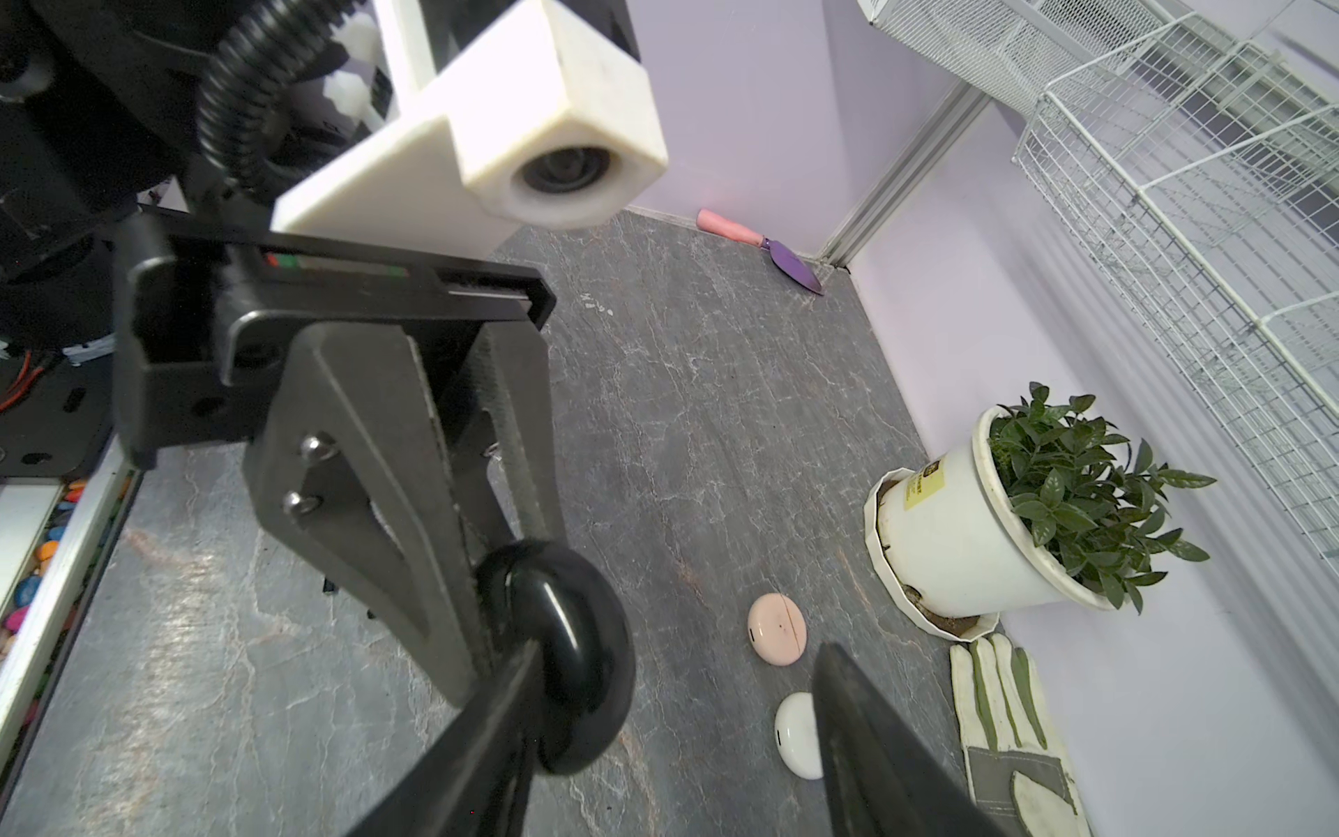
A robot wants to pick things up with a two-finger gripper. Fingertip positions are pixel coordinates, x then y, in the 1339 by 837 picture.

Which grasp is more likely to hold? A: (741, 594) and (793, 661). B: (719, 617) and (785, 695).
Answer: A

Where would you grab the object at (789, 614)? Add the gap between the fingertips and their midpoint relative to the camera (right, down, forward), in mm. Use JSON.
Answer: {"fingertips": [[753, 585], [785, 682]], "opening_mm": 69, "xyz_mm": [74, 173, 378]}

